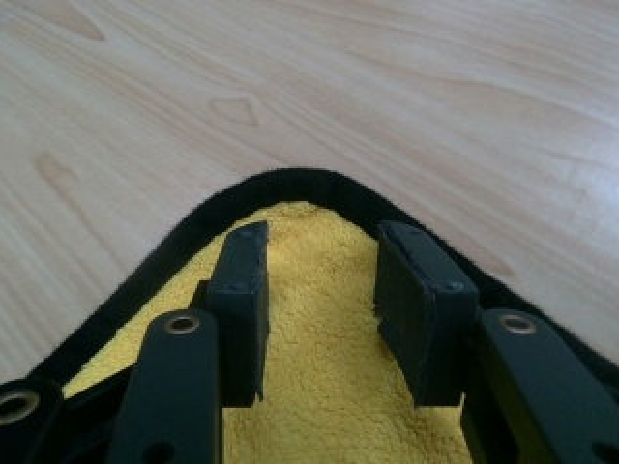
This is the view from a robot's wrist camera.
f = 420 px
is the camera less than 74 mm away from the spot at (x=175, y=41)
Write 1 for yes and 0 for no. 0
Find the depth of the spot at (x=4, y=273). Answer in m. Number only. 0.120
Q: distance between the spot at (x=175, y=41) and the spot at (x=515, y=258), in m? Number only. 0.152
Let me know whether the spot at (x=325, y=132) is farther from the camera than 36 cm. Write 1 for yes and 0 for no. 0
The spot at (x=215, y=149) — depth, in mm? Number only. 142
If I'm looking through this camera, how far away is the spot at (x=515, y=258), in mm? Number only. 119
